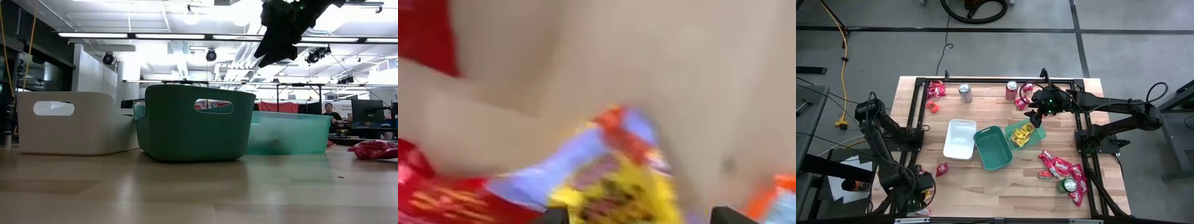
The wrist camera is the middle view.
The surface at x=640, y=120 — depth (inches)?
I'd estimate 6.7 inches.

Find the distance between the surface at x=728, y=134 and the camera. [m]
About 0.180 meters from the camera.

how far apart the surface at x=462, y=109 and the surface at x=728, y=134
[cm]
Straight line: 11.4 centimeters.

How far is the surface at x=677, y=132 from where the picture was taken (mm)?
Around 177 millimeters.

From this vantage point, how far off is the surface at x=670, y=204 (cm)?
Maybe 15.9 centimeters.

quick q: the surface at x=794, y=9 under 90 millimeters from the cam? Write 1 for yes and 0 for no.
0

